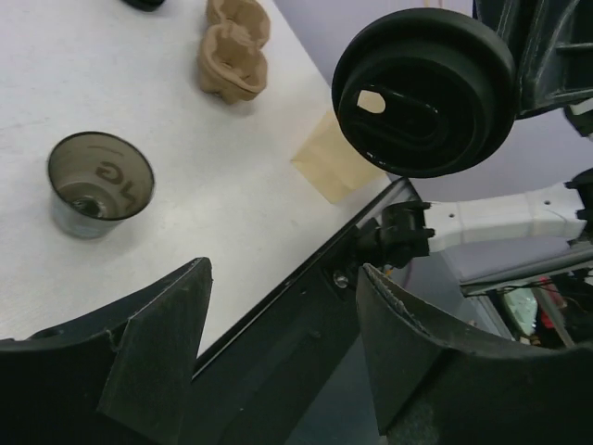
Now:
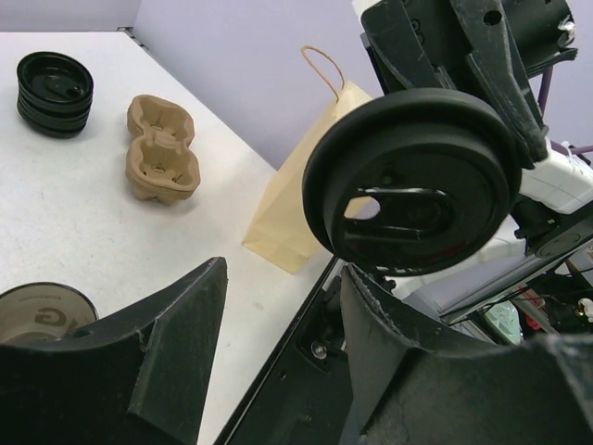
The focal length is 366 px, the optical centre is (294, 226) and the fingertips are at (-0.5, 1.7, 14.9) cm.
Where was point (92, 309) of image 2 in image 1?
[150, 173]
